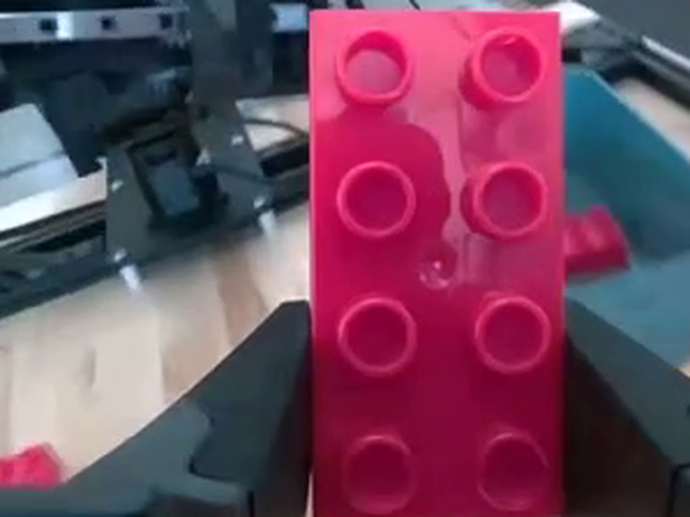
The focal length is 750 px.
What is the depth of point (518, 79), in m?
0.094
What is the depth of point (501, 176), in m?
0.093
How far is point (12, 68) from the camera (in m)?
0.268
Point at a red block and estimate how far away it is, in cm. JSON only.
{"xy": [432, 252], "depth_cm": 9.3}
